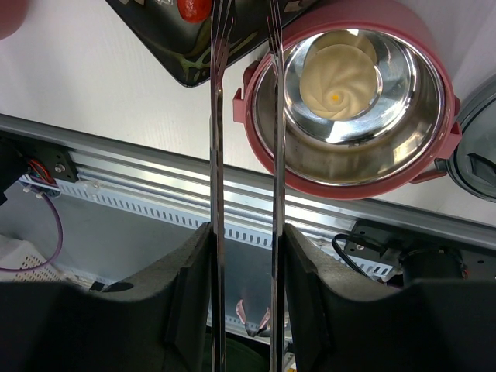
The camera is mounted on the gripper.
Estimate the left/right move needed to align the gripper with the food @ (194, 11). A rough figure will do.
left 40mm
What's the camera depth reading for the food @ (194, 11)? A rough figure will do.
223mm
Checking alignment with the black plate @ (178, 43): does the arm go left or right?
left
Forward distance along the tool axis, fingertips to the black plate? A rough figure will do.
179mm
